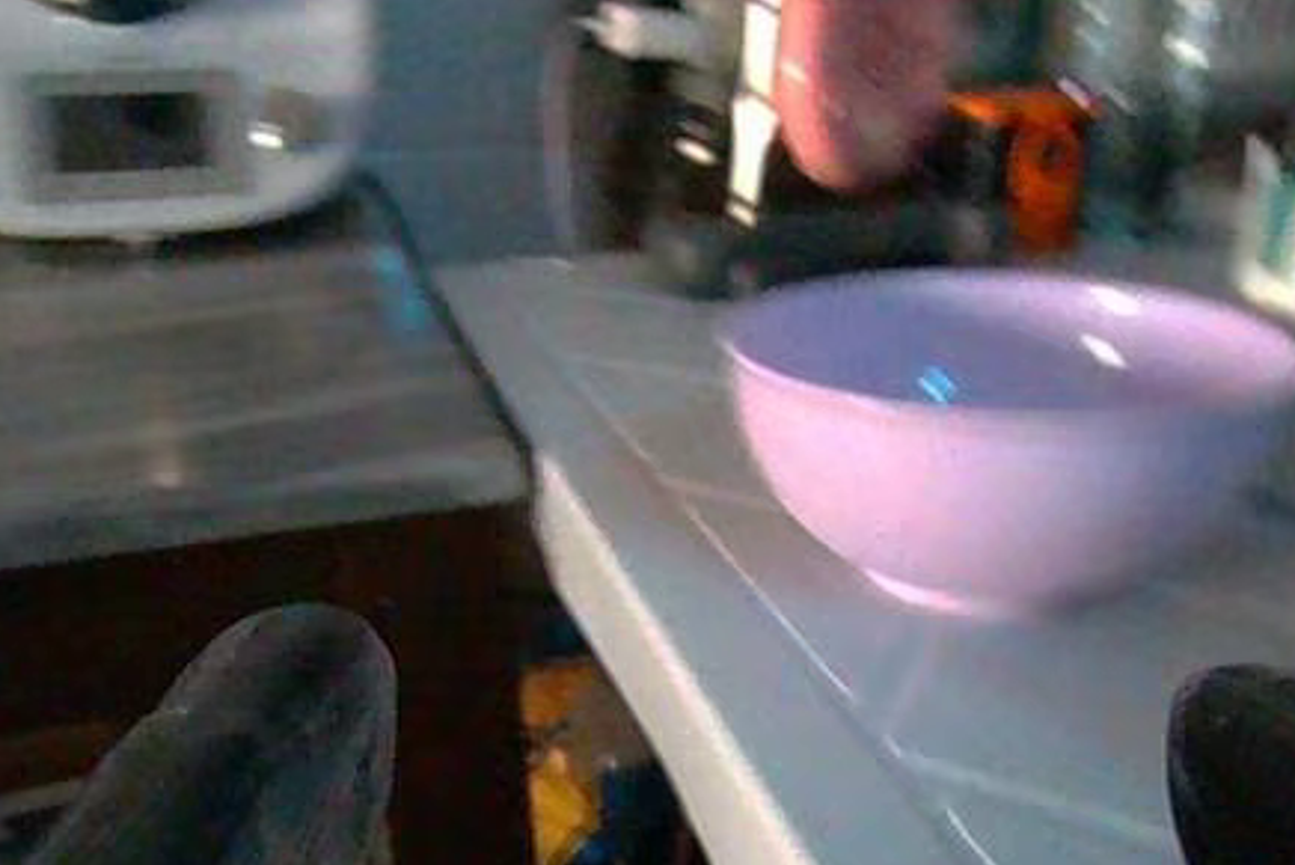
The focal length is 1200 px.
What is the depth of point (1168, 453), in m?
0.252
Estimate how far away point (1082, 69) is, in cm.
73.9
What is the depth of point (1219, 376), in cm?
32.4
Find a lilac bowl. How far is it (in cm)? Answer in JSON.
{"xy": [1005, 444], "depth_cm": 25.2}
